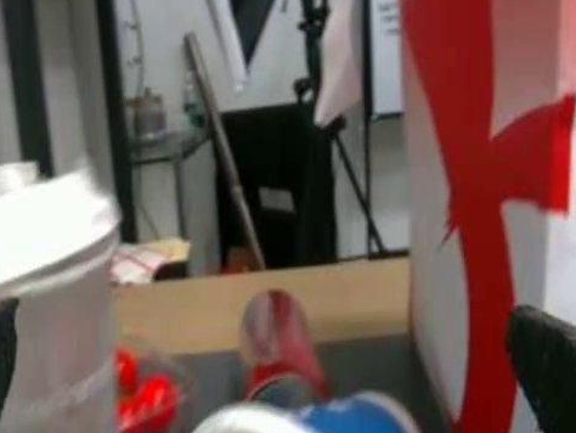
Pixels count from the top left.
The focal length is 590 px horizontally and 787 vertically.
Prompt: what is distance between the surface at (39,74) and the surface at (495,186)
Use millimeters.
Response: The estimated distance from the surface at (495,186) to the surface at (39,74) is 769 mm.

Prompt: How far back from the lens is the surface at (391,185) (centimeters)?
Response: The distance from the camera to the surface at (391,185) is 291 cm.

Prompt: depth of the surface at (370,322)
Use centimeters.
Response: Relative to the camera, the surface at (370,322) sits at a depth of 59 cm.

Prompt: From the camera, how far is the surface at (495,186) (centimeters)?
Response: The camera is separated from the surface at (495,186) by 26 cm.

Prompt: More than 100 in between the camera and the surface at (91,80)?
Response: Nope.

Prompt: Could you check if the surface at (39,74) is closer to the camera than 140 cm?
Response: Yep.

